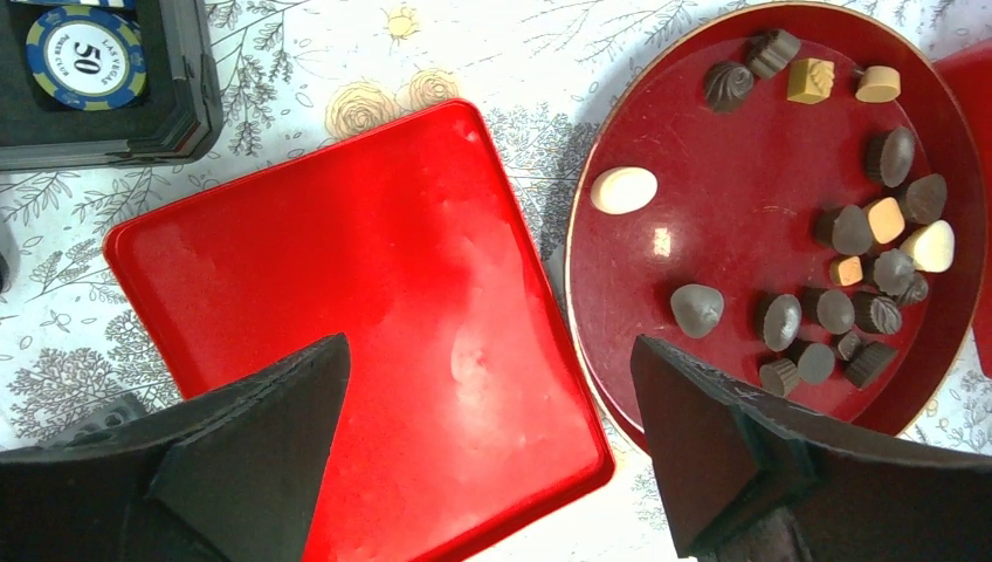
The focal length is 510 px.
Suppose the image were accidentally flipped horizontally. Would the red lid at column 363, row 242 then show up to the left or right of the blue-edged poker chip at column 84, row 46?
left

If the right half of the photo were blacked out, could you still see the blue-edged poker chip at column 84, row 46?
yes

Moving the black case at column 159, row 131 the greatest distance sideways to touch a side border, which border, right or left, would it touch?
right

